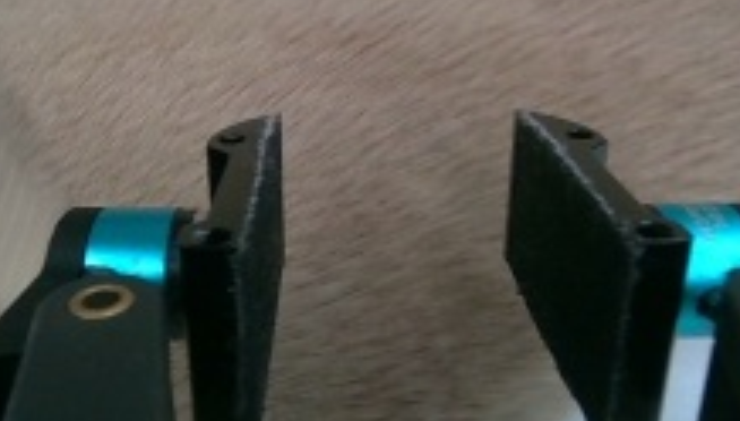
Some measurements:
Q: Is point (385,327) nearer the camera than point (571,164), or is it the reverse?
A: Point (571,164).
Q: For this photo, is point (174,242) or point (487,364) closer to the camera?
A: Point (174,242).
Q: Distance from camera to point (734,392): does it exceed 40 millimeters? Return a boolean.
A: True
Q: Need depth of point (673,171) from the camera. I need it in millimetres. Roughly is fine.
A: About 130 millimeters.
Q: Give the depth of point (683,297) relative to the camera. I need it in millimetres. Roughly is fine.
A: About 74 millimeters.
